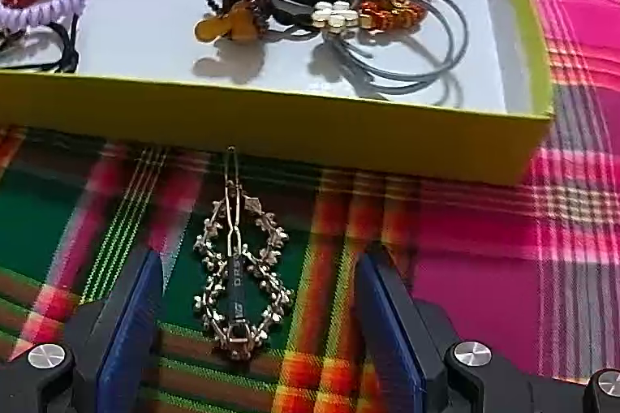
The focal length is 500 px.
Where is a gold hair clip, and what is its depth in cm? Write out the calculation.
Location: (242, 279)
Endpoints: (198, 256), (281, 256)
Apparent size = 281 - 198 = 83 px
Actual size: about 2.4 cm
Depth = focal length * actual size / apparent size = 500 * 2.4 / 83 = 14.5 cm
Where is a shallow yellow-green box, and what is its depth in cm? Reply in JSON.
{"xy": [177, 109], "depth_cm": 14.9}
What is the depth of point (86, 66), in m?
0.199
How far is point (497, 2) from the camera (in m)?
0.185
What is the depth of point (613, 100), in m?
0.159
